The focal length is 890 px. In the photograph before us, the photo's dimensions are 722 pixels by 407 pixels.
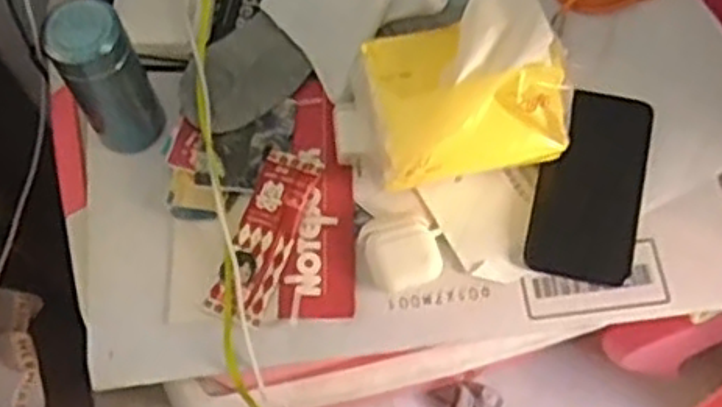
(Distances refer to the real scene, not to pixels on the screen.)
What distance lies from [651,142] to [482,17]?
18.8 cm

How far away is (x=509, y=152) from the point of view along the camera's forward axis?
0.657m

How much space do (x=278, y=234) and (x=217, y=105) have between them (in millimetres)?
123

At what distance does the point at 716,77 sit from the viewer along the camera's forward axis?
726mm

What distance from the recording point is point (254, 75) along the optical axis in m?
0.709

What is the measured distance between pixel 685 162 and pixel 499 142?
15.3 centimetres

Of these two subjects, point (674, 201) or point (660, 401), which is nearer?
point (674, 201)

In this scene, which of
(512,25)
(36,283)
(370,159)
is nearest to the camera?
(512,25)

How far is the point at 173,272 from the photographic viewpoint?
2.163 feet

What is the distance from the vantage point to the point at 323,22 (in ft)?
2.320

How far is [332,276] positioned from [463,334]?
0.338 ft

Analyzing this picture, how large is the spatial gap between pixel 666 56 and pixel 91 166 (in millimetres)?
468

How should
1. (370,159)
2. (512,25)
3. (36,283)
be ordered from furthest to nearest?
(36,283) > (370,159) > (512,25)

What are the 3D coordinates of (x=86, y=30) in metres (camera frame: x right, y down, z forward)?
(-0.183, -0.115, 0.585)

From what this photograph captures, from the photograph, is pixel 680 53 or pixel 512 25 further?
pixel 680 53

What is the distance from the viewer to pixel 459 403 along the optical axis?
3.904 ft

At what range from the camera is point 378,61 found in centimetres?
63.3

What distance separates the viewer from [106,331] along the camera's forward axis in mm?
650

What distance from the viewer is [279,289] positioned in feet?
2.117

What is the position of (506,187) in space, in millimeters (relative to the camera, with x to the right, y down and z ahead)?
(110, -12, 682)

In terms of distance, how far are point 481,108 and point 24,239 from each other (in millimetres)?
571

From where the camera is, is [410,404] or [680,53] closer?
[680,53]

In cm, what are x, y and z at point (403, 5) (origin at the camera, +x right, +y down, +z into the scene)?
(3.4, -15.8, 71.1)
